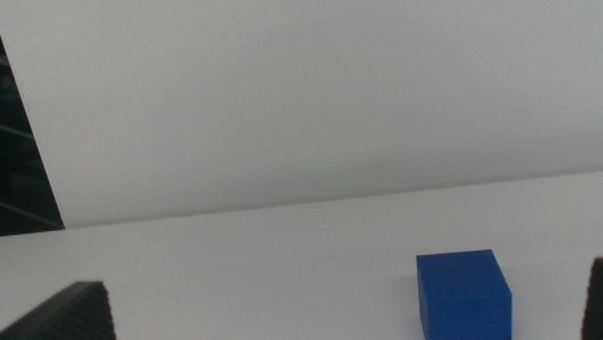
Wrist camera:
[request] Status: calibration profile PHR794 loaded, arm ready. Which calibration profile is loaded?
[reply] PHR794
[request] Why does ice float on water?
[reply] Ice floats because it is less dense than liquid water.
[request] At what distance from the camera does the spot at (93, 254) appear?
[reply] 56.4 cm.
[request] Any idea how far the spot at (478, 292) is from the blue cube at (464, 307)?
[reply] 1.2 cm.
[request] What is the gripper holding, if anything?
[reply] Nothing, it's empty
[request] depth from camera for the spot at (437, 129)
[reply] 61.7 cm.
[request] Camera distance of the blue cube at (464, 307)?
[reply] 34.9 cm.
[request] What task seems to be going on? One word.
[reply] Grasping
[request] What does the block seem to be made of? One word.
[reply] Plastic
